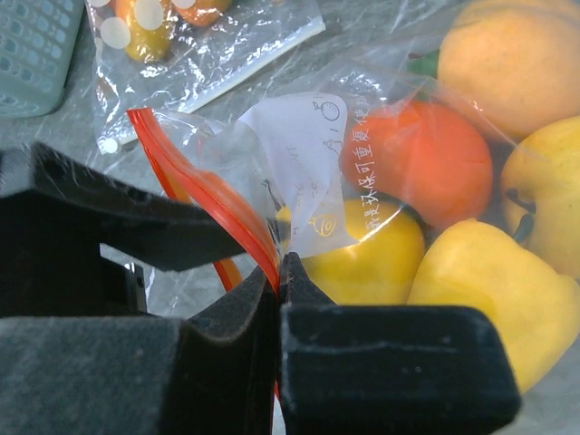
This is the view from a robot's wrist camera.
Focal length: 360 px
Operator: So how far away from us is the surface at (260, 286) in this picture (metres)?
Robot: 0.101 metres
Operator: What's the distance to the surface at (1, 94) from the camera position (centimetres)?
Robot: 41.0 centimetres
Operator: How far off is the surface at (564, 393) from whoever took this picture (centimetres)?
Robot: 19.3 centimetres
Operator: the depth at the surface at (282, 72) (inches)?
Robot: 12.5 inches
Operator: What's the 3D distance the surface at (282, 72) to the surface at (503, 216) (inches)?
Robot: 8.7 inches
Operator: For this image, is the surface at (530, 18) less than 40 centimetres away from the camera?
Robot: yes
